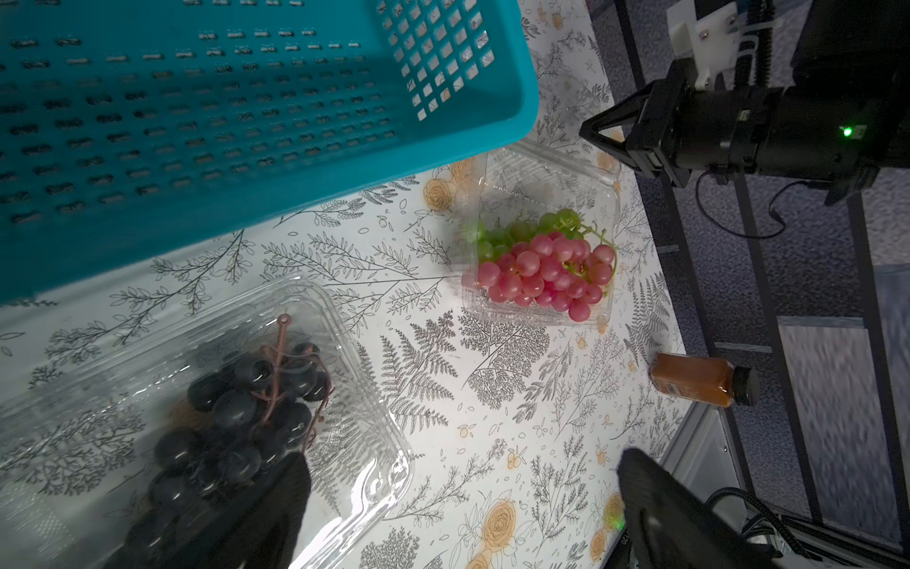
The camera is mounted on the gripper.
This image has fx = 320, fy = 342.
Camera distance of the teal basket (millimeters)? 186
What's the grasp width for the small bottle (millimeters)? 52
